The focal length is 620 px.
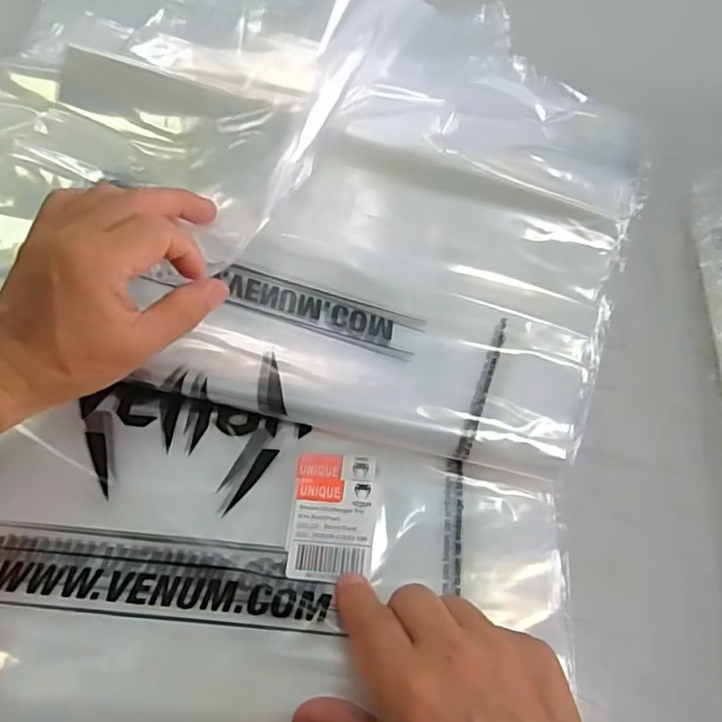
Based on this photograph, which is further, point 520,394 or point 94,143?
point 94,143

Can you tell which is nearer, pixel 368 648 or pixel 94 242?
pixel 368 648

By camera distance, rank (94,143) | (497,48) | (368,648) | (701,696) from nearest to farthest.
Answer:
(368,648) → (701,696) → (94,143) → (497,48)

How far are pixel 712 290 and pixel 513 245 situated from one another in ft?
0.456

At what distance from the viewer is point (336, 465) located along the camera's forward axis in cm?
36.1

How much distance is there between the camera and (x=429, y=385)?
36.7cm

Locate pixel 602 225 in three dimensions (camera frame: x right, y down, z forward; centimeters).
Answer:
(16.5, -9.2, 41.6)

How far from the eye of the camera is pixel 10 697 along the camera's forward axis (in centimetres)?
30.0

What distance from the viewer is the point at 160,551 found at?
0.336 metres

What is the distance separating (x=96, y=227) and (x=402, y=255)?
0.191m

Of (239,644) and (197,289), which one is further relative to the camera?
(197,289)

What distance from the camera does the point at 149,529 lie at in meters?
0.343

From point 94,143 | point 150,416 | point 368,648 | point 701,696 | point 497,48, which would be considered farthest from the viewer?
point 497,48

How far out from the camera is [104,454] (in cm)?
36.3

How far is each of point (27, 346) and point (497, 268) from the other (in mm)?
285

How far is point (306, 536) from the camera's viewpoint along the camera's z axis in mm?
340

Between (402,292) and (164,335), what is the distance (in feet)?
0.506

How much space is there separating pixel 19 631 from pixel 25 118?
0.367m

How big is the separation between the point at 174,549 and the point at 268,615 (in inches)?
2.48

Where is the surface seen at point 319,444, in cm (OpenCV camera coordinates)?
(-2.4, 4.9, 36.6)

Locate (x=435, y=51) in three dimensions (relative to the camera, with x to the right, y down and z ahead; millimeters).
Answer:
(64, -267, 529)

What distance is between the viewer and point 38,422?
1.236 ft

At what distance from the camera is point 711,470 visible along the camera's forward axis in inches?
13.90
